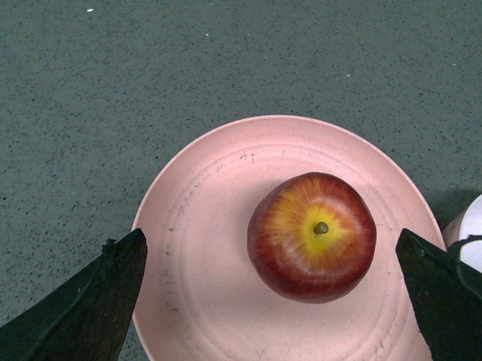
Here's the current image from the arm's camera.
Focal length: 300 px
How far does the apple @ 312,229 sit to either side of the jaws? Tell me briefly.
Roughly 3.1cm to the right for the apple @ 312,229.
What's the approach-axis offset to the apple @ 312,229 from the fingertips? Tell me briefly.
About 5.6cm along the axis.
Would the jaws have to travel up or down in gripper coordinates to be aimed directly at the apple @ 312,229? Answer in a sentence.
For pointing at the apple @ 312,229, the required vertical shift in the gripper's own frame is down.
